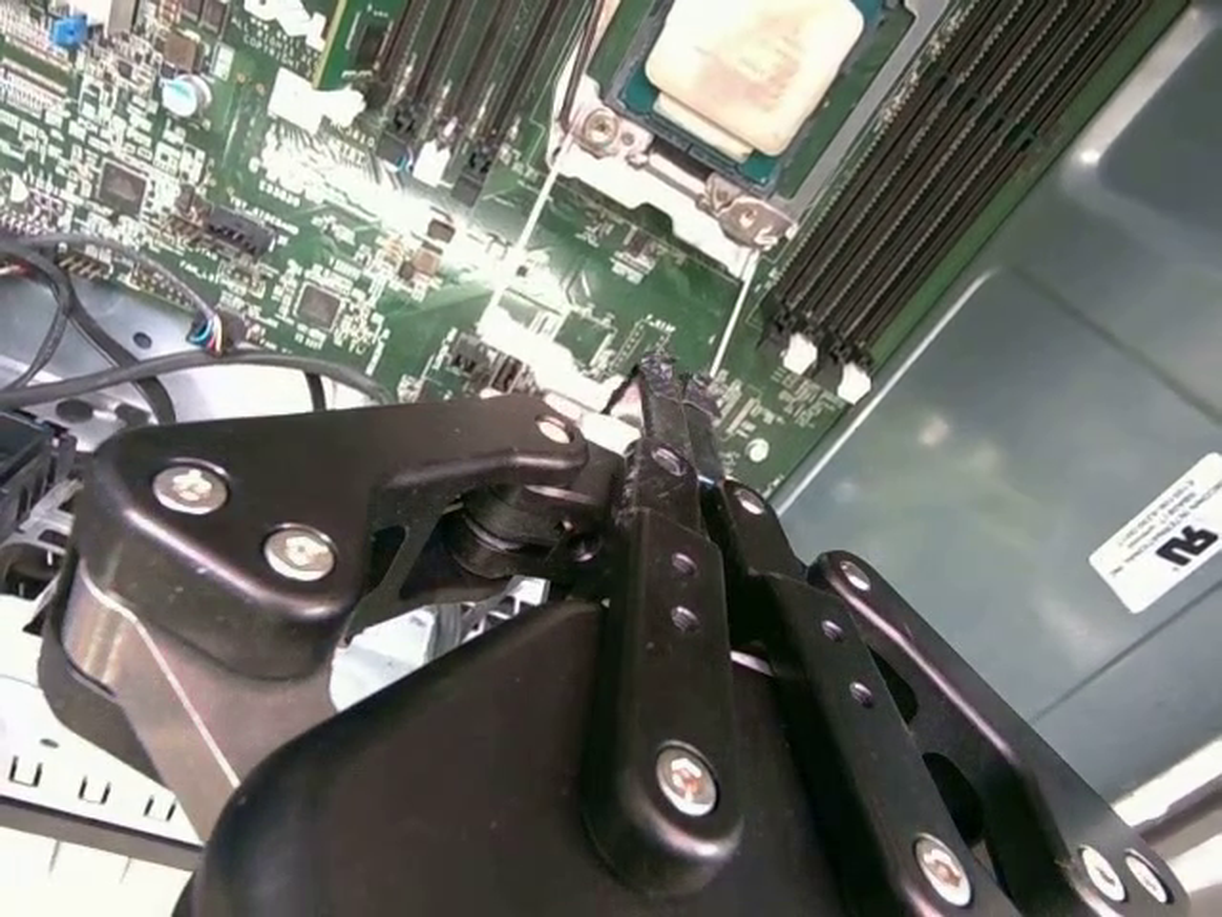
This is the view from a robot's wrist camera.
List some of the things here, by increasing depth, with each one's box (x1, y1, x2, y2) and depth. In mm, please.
1. black memory slot: [769, 0, 1016, 308]; 188 mm
2. black memory slot: [391, 0, 474, 143]; 190 mm
3. black memory slot: [439, 0, 521, 134]; 193 mm
4. green circuit board: [0, 0, 846, 491]; 199 mm
5. black cable: [19, 233, 220, 319]; 205 mm
6. black cable: [0, 241, 80, 392]; 207 mm
7. black memory slot: [811, 0, 1081, 338]; 209 mm
8. black cable: [0, 350, 395, 409]; 217 mm
9. black cable: [73, 308, 178, 426]; 230 mm
10. black cable: [304, 373, 328, 411]; 248 mm

